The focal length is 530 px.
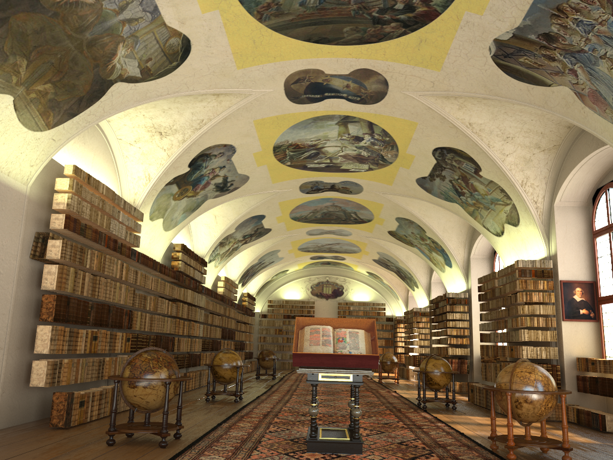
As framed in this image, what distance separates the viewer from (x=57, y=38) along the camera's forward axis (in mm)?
8078

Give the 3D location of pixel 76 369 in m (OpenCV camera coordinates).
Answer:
(-4.48, 2.51, 10.32)

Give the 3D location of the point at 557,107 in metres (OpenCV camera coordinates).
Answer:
(4.79, -2.54, 10.12)

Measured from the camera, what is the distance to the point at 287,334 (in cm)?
3764

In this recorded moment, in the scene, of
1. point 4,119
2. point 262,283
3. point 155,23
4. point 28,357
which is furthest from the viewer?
point 262,283

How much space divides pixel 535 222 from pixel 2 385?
12.4 metres

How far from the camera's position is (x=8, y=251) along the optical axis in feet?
29.3

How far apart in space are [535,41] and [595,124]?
201cm

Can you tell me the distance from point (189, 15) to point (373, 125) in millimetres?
6474

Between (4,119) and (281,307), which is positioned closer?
(4,119)

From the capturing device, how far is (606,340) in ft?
41.2

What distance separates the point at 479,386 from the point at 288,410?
6.00 m

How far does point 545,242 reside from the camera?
13.7 metres

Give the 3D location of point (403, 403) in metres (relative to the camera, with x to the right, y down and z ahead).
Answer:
(2.74, 4.62, 15.03)

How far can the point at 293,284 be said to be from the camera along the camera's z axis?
39.2 m

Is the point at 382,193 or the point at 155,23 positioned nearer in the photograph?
the point at 155,23

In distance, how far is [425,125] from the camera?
13515mm

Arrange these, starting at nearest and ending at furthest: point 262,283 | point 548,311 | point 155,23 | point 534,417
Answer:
point 534,417 < point 155,23 < point 548,311 < point 262,283

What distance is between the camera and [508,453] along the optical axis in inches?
301

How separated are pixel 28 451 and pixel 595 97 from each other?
34.5ft

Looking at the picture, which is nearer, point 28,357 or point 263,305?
point 28,357

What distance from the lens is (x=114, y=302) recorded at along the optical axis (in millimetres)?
12069

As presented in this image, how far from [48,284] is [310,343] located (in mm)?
5127
